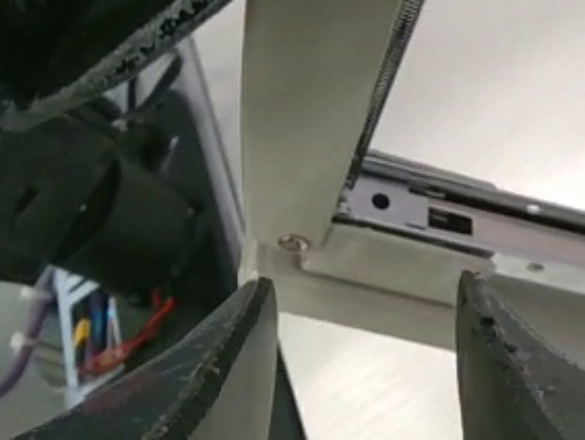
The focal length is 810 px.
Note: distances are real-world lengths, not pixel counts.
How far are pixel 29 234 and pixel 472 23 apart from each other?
221 millimetres

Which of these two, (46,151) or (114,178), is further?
(114,178)

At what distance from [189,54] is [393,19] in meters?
0.411

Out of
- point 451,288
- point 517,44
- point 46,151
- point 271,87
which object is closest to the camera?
point 271,87

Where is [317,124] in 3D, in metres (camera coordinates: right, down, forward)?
(0.004, -0.015, 0.125)

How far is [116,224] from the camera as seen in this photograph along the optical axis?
385 mm

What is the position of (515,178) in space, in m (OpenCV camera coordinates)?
(0.095, -0.018, 0.336)

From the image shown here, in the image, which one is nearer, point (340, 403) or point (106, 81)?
point (106, 81)

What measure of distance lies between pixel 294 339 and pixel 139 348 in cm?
9.1

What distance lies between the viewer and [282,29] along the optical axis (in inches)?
4.37

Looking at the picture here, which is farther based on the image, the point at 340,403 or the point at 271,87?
the point at 340,403

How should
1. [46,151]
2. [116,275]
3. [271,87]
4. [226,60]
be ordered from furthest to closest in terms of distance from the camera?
[226,60] > [116,275] > [46,151] > [271,87]

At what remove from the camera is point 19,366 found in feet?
1.499

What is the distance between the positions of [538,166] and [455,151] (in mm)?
42

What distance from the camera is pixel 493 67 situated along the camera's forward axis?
365 mm

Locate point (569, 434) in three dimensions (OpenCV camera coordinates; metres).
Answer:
(0.027, 0.021, 0.078)

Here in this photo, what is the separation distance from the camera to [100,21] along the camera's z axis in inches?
3.32

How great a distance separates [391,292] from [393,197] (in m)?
0.021

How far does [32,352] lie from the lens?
0.473 meters

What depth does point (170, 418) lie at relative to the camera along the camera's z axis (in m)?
0.086

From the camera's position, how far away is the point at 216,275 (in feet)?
1.350

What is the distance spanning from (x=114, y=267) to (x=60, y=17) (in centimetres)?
32.0

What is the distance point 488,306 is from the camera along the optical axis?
0.123 metres
